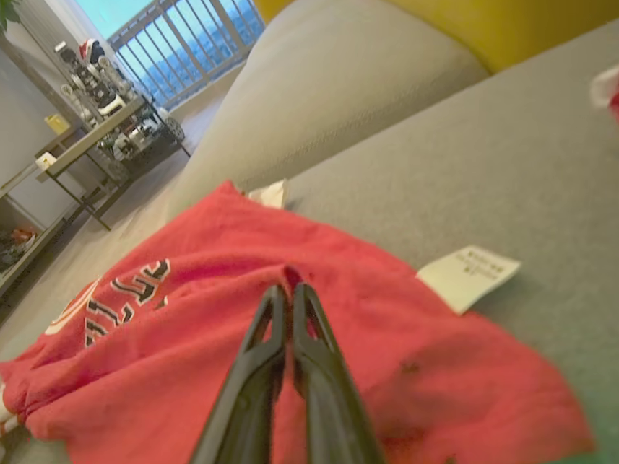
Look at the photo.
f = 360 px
the surface at (x=611, y=44)-to-surface at (x=126, y=66) depth gap (metres) ... 3.40
extra depth of the surface at (x=55, y=78) over the surface at (x=529, y=67) (metres) ... 2.85
the surface at (x=565, y=256) depth value (metres) ... 0.15
depth to the surface at (x=63, y=289) (metres) ... 1.69
straight-line distance the surface at (x=529, y=67) to the surface at (x=55, y=78) (metres) ... 3.98
